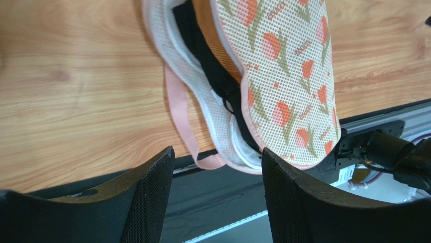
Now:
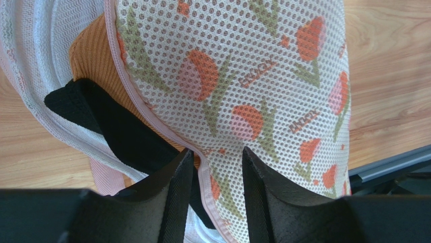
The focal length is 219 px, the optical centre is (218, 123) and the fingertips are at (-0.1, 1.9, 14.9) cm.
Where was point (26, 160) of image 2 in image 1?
[127, 72]
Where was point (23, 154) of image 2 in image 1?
[127, 67]
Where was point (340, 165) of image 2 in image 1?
[328, 88]
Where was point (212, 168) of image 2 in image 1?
[250, 81]
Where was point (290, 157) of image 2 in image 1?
[297, 73]
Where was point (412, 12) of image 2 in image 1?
out of view
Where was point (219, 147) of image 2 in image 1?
[255, 64]
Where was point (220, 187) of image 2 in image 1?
[254, 96]
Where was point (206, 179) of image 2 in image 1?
[245, 91]
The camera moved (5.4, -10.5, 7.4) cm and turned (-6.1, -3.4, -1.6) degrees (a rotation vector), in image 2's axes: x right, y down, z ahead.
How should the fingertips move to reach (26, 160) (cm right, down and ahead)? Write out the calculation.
In image 1: (127, 72)
Lens distortion: small
With the camera's turn undone = (127, 72) rotated by (6.1, 3.4, 1.6) degrees = (141, 46)
Shift in x = 141 - 26 = 115 px
Pixels from centre = 141 - 218 = -77 px
Depth = (focal length * move right - pixels from centre * move ahead) / shift = (219 * 5.4 - (-77) * 7.4) / 115 = (1182.6 - (-569.8)) / 115 = 1752.4 / 115 = 15.2 cm
Right of the camera ~ -13.5 cm
Down from the camera ~ 2.6 cm
Offset = (right, down, depth) - fingertips = (-13.5, 2.6, 15.2) - (-0.1, 1.9, 14.9) = (-13.4, 0.7, 0.3) cm
Between the fingers? no
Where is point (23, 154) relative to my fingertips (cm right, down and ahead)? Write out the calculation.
In image 1: (127, 67)
Lens distortion: small
With the camera's turn undone = (127, 67) rotated by (6.1, 3.4, 1.6) degrees = (141, 41)
Shift in x = 141 - 23 = 118 px
Pixels from centre = 141 - 218 = -77 px
Depth = (focal length * move right - pixels from centre * move ahead) / shift = (219 * 5.4 - (-77) * 7.4) / 118 = (1182.6 - (-569.8)) / 118 = 1752.4 / 118 = 14.9 cm
Right of the camera ~ -13.5 cm
Down from the camera ~ 2.1 cm
Offset = (right, down, depth) - fingertips = (-13.5, 2.1, 14.9) - (-0.1, 1.9, 14.9) = (-13.4, 0.2, 0.0) cm
Between the fingers? no
